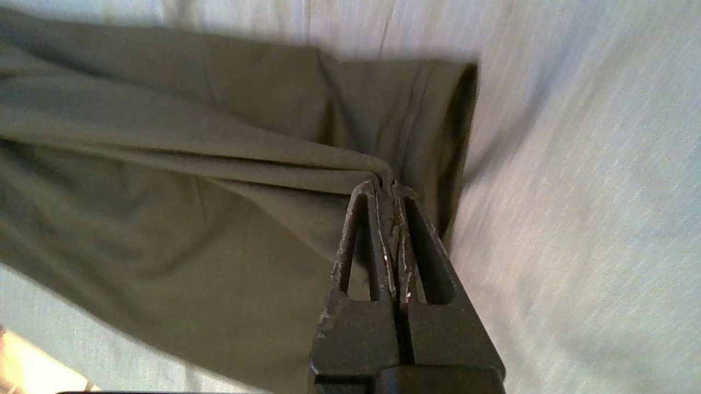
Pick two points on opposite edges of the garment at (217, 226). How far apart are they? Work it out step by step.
Real span ≈ 19.4 cm
Endpoints: (201, 365), (239, 40)
Span in the image = √((239 − 201)² + (365 − 40)²) = 327 px
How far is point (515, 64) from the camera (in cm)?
16.8
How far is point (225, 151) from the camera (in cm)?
18.4
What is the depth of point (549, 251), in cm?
16.9
